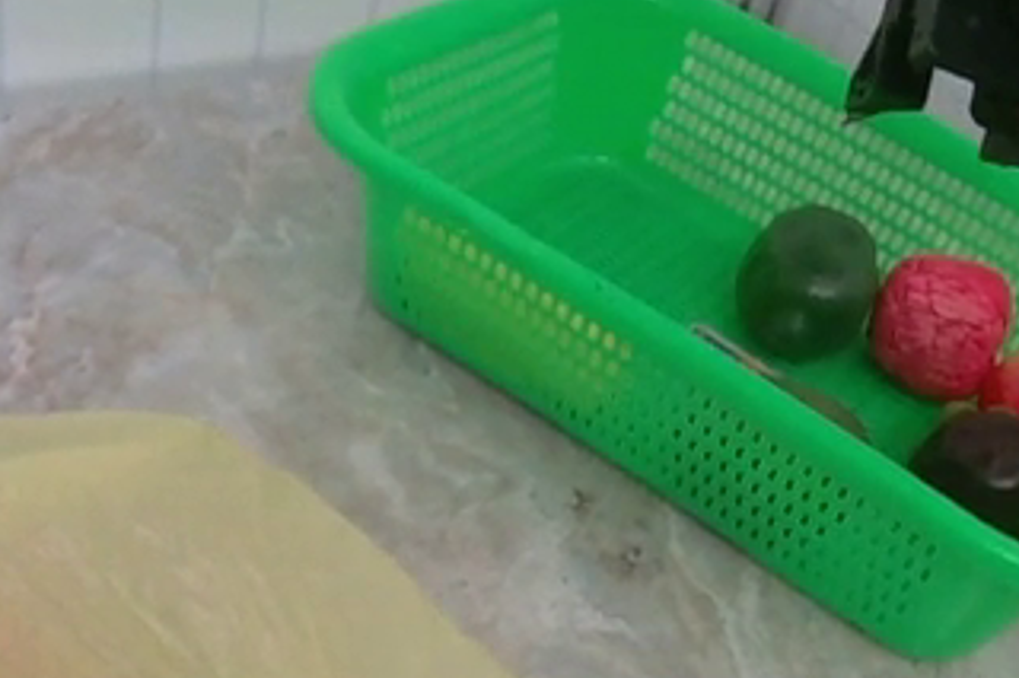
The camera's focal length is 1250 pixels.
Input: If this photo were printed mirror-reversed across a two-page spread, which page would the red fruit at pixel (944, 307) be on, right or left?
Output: Left.
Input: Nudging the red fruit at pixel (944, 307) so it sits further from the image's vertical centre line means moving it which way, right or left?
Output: Right.
